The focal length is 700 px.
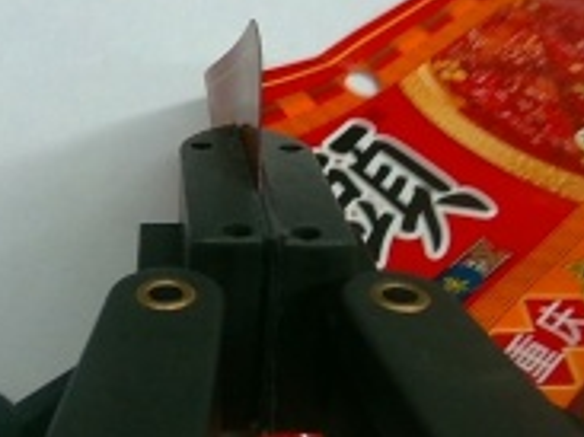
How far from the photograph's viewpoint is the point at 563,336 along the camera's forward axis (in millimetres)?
120

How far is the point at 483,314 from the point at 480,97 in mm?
58

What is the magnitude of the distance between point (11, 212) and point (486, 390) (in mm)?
86

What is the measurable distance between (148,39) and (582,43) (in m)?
0.105

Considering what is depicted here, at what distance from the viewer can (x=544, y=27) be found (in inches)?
7.06

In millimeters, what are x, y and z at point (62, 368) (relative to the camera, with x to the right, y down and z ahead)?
(-36, 24, 105)

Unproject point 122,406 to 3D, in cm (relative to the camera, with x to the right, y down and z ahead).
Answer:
(-1.5, 1.6, 5.9)

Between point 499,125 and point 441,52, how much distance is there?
0.024 metres

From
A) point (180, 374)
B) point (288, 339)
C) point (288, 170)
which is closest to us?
point (180, 374)

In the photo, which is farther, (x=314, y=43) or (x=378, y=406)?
(x=314, y=43)

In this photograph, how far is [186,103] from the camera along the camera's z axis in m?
0.142

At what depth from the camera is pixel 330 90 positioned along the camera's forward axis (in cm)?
15.1

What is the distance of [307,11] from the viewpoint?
0.166 metres

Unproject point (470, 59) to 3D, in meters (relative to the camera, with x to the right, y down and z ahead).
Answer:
(0.040, -0.037, 0.167)

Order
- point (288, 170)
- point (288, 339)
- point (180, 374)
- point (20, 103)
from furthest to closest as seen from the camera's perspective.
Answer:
point (20, 103) → point (288, 170) → point (288, 339) → point (180, 374)

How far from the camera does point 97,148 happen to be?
129 millimetres

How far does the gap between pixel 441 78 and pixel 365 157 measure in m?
0.034

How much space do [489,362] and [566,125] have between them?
0.337 ft

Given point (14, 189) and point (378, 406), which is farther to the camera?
point (14, 189)

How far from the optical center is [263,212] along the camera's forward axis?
92mm

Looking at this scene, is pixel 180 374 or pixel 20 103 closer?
pixel 180 374

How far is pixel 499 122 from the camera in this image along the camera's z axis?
0.507 ft

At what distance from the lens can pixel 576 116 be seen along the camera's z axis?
0.526 ft
